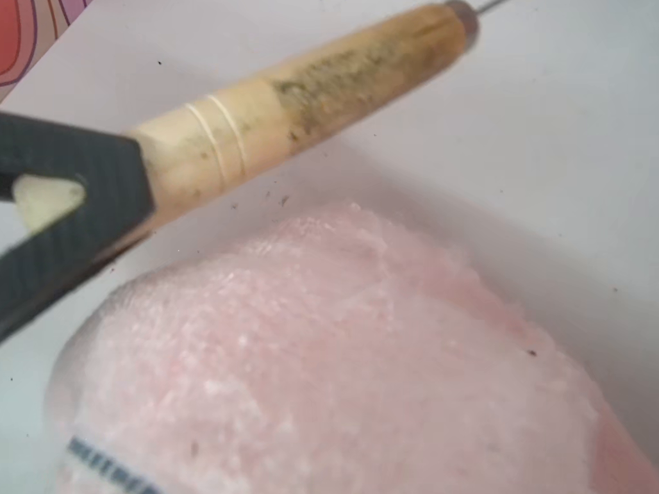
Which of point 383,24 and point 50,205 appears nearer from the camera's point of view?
point 50,205

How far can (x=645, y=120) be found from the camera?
0.295 meters

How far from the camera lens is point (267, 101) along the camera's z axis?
0.326ft

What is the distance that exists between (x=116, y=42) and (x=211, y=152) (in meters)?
0.364

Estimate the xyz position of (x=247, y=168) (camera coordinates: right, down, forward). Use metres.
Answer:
(-0.020, -0.017, 0.098)

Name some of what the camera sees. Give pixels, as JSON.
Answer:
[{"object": "rag", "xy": [356, 393]}]

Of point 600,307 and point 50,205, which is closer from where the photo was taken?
point 50,205

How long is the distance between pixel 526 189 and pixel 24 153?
271mm

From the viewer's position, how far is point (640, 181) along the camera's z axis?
0.924 feet

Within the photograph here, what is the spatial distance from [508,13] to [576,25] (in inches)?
1.59

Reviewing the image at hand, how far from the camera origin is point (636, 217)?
0.275 m

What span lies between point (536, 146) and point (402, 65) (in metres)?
0.201

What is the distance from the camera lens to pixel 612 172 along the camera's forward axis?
0.285m

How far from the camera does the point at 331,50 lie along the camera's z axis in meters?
0.112

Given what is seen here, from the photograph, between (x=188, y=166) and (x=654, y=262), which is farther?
(x=654, y=262)

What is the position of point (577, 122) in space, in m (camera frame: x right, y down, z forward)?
(0.140, -0.071, 0.297)

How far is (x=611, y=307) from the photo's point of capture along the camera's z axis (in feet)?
0.848

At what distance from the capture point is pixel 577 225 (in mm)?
274
